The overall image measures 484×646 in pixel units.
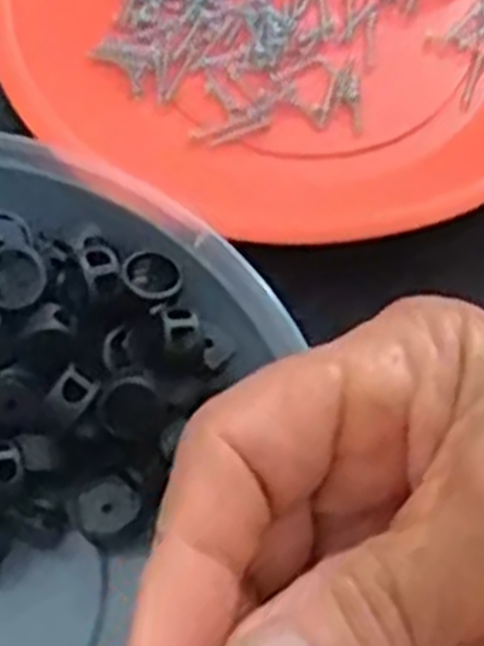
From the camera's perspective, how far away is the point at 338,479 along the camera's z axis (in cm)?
17.0

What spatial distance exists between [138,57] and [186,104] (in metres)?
0.023

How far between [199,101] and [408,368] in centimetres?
17.5

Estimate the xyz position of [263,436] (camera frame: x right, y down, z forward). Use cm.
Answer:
(0.4, 1.9, 16.1)

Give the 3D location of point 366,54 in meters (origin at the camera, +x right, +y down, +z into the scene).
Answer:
(0.041, -0.085, 0.319)

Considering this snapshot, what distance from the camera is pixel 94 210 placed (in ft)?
0.878

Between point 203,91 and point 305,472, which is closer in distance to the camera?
point 305,472

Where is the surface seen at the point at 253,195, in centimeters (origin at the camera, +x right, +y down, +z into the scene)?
(0.4, -3.7, 29.1)

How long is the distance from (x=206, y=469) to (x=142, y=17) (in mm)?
210

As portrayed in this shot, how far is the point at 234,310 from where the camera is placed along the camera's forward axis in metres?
0.254

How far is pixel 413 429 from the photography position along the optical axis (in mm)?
162

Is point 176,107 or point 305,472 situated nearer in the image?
point 305,472

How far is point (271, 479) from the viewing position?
0.532ft

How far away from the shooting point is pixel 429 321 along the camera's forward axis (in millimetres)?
169

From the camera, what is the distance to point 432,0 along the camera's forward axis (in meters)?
0.325

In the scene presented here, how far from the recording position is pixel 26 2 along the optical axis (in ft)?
1.037

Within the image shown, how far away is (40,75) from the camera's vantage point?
11.84 inches

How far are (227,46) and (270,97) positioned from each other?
0.023 m

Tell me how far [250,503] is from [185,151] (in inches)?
6.57
